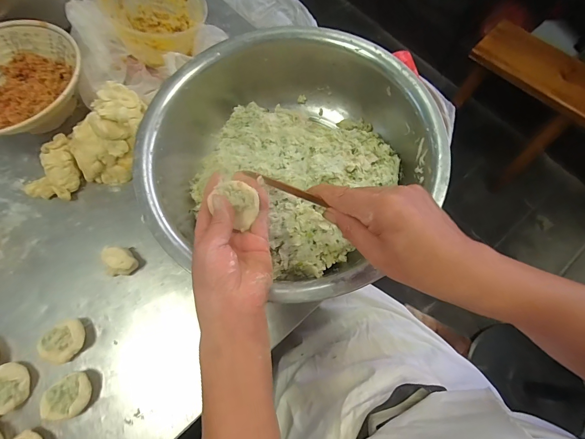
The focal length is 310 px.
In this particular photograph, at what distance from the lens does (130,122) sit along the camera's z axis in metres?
0.46

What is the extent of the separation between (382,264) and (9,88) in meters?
0.60

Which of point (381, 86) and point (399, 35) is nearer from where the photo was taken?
point (381, 86)

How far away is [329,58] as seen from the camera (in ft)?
1.53

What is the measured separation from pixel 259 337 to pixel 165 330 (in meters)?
0.23

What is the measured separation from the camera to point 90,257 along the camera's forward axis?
1.501ft

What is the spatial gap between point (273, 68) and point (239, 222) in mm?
288

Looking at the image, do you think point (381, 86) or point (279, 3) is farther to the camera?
point (279, 3)

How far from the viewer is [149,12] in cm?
55.0

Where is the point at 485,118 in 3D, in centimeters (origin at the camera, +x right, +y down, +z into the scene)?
(85.1, -44.5, 137.7)

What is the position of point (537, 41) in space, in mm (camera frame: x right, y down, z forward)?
(802, -583, 1023)

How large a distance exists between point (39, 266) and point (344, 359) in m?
0.47

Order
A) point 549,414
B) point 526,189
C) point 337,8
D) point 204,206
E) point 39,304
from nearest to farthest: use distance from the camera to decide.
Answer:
point 204,206 → point 39,304 → point 549,414 → point 526,189 → point 337,8

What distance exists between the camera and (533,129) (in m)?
1.34

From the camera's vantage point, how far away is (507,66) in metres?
1.02

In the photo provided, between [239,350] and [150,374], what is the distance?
0.23 m

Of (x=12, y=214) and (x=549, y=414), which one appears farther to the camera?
(x=549, y=414)

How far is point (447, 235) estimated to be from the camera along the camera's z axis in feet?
0.81

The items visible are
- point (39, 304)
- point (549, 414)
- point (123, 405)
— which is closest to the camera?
point (123, 405)

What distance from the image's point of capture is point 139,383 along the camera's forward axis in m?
0.41

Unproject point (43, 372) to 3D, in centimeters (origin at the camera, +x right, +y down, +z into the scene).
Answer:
(-33.3, 20.5, 41.8)

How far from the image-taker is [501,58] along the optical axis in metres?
1.04

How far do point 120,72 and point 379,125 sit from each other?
0.42 m
